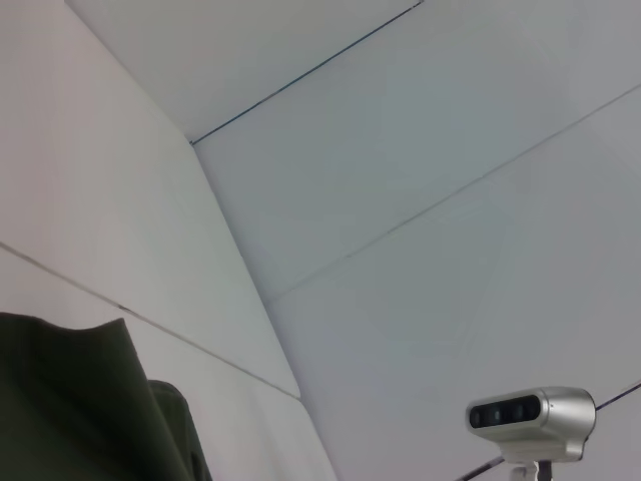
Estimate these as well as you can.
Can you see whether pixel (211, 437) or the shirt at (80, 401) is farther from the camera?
pixel (211, 437)
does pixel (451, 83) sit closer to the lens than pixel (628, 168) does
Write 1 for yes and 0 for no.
0
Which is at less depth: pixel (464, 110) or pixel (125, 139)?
pixel (125, 139)
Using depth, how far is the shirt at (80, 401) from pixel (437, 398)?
0.644 metres
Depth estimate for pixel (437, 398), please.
0.868 metres
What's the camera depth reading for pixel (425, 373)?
0.888 metres
